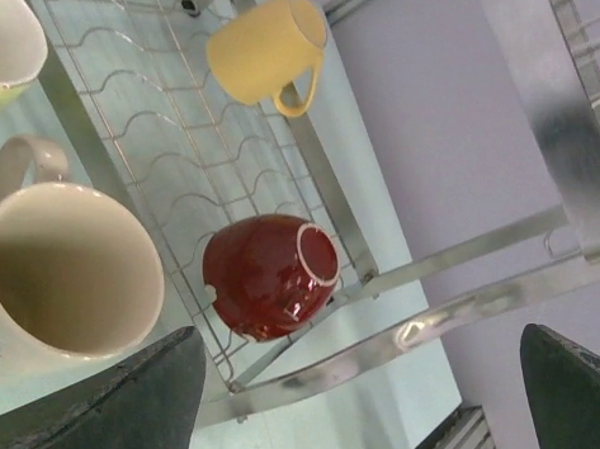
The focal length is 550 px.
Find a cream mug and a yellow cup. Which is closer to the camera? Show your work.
Cream mug: pixel (37, 302), depth ≈ 35.7 cm
Yellow cup: pixel (268, 45), depth ≈ 52.2 cm
Comparison: 35.7 < 52.2
Answer: cream mug
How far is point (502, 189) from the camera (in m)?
0.86
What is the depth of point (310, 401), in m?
0.59
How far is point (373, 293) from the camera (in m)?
0.63
